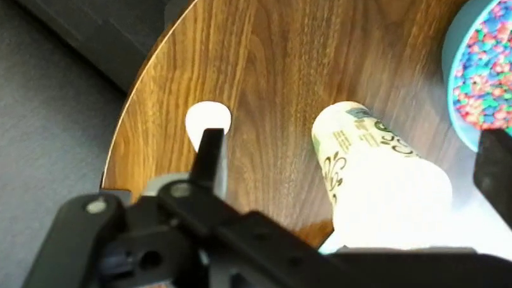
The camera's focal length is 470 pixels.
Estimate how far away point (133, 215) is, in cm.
11.3
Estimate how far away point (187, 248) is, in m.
0.109
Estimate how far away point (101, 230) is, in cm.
9.9
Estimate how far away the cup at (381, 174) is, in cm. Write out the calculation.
Real size ≈ 8.7 cm
Endpoints: (324, 179), (443, 170)
Size in the image = √((443 − 324)² + (179 − 170)²) = 119 px
Distance from the camera = focal length × real size ÷ size in the image = 470 × 8.7 ÷ 119 = 34.4 cm
